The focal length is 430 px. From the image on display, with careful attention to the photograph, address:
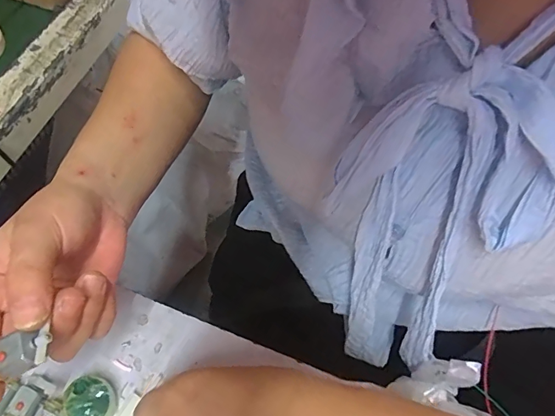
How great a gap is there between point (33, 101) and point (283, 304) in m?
0.329

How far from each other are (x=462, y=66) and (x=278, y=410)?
0.172 m

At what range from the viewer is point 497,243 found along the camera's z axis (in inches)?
9.25

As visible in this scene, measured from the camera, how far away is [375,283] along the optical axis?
0.288m

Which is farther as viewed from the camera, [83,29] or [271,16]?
[83,29]

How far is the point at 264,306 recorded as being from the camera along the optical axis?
1.381 ft

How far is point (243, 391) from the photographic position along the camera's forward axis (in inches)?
8.23

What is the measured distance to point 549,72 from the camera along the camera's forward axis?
0.198 metres

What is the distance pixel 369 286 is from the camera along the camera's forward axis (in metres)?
0.293

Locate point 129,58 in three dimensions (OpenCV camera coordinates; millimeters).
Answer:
(-133, -132, 374)

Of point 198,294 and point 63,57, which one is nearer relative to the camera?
point 63,57

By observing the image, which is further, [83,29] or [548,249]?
[83,29]

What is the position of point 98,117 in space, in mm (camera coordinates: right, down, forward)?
(-137, -68, 313)

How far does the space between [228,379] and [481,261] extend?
0.503ft

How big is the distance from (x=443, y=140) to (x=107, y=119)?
22.4 cm

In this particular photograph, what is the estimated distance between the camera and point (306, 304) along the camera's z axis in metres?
0.394

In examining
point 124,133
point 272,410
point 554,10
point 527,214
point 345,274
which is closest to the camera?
point 554,10

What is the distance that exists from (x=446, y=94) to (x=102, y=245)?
0.655 ft

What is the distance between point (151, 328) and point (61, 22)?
381 millimetres

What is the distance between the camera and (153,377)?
29.4 centimetres

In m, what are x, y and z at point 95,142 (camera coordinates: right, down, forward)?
(-0.129, -0.045, 0.288)

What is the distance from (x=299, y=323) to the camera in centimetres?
39.4

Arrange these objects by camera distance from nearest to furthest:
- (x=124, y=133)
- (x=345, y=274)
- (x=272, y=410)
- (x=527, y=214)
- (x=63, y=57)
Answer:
(x=272, y=410) < (x=527, y=214) < (x=124, y=133) < (x=345, y=274) < (x=63, y=57)
